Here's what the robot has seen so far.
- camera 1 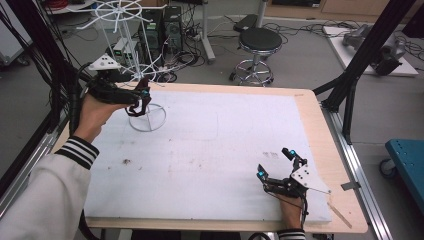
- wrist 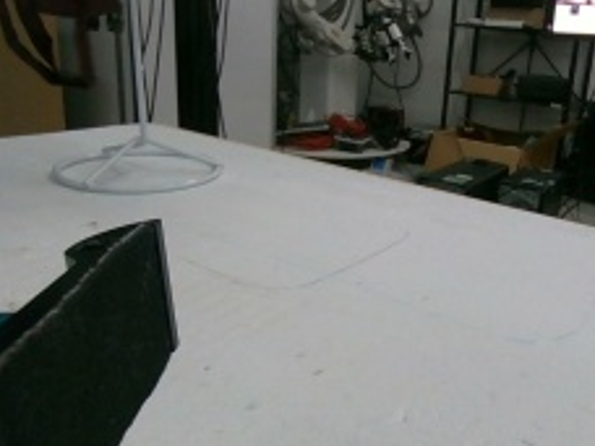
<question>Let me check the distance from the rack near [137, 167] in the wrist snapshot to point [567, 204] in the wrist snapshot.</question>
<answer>242 centimetres.</answer>
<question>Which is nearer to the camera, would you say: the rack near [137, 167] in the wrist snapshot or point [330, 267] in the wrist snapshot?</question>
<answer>Point [330, 267] in the wrist snapshot.</answer>
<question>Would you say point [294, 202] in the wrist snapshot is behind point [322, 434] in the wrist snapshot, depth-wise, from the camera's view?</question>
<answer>Yep.</answer>
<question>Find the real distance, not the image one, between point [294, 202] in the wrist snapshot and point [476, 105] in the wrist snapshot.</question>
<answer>319 centimetres.</answer>
